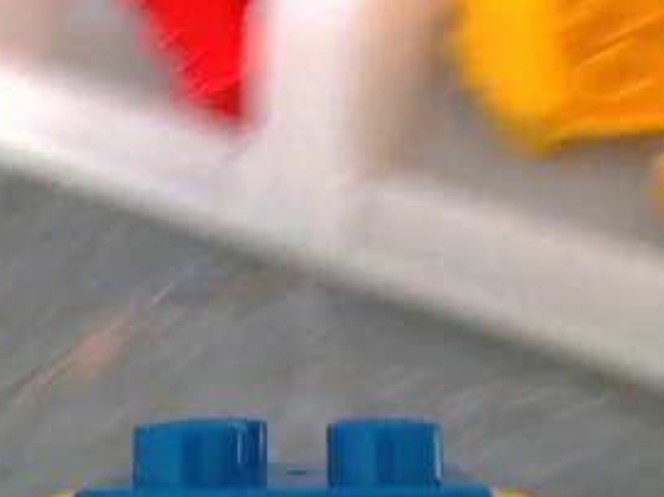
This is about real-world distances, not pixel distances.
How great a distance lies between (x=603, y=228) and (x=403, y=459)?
0.180m

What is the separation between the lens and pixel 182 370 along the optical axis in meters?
0.261

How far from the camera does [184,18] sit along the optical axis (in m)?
0.219

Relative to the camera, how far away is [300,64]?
0.197 m

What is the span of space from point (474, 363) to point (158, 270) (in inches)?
3.59

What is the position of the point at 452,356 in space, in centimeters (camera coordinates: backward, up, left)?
(-24.7, -2.7, -3.0)

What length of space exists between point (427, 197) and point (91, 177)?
89 mm

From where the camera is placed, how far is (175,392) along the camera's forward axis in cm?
25.9

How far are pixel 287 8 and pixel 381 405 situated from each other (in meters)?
0.106

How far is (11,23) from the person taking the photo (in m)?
0.266

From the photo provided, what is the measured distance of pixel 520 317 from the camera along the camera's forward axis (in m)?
0.210

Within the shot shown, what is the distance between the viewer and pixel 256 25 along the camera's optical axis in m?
0.218

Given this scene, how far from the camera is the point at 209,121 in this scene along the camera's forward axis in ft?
0.737

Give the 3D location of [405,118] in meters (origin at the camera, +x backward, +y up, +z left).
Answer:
(-0.231, 0.032, -0.018)

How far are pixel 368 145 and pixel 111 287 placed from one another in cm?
10.0

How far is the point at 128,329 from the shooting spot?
267 mm

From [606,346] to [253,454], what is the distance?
0.140m

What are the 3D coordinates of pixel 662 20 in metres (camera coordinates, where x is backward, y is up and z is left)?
(-0.231, 0.055, -0.080)
